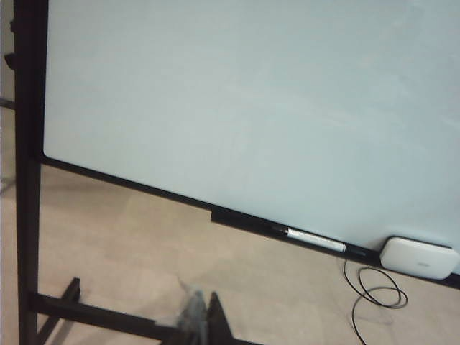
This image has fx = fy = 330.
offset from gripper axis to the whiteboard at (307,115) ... right 4.4 inches, down 3.2 inches
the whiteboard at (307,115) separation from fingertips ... 16.9 inches
